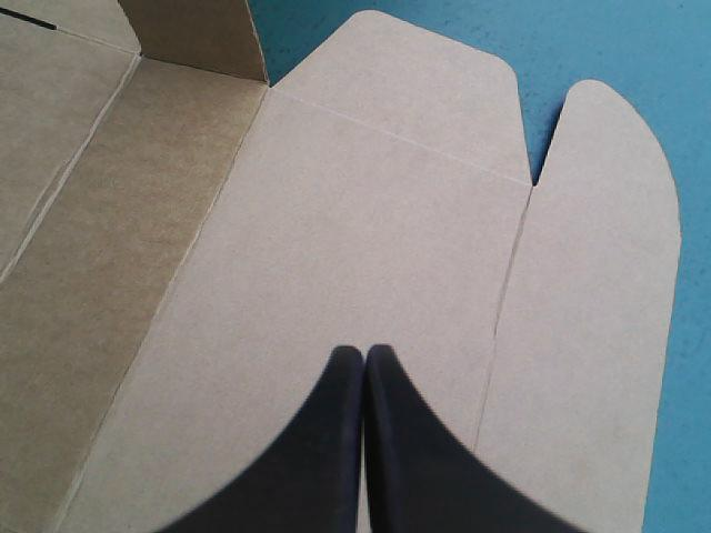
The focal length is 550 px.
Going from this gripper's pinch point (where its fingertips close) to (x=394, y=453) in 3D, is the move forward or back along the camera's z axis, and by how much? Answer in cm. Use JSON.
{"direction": "back", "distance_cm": 4.5}

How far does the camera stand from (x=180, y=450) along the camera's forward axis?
0.29 metres

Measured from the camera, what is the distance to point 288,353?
0.31 meters

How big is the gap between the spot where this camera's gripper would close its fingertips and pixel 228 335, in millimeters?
204

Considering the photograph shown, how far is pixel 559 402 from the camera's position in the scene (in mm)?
316

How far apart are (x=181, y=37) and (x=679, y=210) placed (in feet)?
1.13

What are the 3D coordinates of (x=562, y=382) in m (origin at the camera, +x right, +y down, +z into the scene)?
(0.121, 0.082, 0.320)

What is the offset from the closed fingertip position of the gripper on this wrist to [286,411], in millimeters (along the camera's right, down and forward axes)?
(-39, 61, 177)

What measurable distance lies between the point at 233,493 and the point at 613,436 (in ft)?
1.00

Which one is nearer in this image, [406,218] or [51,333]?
[51,333]

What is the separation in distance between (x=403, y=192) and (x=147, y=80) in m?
0.18

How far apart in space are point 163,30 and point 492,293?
0.27 meters

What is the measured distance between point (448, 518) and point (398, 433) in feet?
0.07

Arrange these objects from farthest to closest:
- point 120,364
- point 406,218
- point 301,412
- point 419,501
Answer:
point 406,218
point 120,364
point 301,412
point 419,501

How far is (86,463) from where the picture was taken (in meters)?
0.28

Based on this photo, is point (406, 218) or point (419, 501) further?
point (406, 218)

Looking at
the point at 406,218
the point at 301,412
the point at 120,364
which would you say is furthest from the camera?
the point at 406,218

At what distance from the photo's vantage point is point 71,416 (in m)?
0.29

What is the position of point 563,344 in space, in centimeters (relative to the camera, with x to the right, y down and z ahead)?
(12.4, 6.2, 32.8)

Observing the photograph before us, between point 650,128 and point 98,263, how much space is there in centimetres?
37.2

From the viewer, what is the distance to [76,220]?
0.33 m

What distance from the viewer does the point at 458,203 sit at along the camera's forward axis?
35.5 centimetres

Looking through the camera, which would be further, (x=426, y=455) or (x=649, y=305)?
(x=649, y=305)

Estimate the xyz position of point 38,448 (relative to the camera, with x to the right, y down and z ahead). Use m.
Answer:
(-0.161, 0.106, 0.283)

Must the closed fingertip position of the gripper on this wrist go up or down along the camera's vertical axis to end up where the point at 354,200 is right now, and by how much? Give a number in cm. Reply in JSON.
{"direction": "up", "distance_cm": 5.8}

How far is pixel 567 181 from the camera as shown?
36.6 cm

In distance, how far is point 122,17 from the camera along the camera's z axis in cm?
38.1
